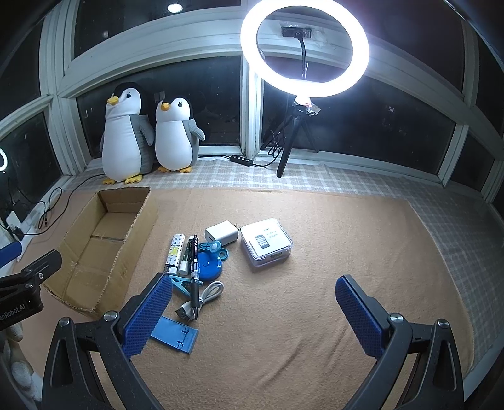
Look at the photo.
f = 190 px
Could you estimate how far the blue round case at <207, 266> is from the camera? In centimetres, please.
28.3
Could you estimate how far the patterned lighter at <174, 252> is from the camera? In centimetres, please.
30.4
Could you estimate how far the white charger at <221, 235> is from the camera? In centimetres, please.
31.1
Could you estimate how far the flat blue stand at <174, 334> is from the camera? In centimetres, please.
21.1
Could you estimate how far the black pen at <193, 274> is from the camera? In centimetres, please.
25.9
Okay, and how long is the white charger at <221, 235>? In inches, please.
2.2
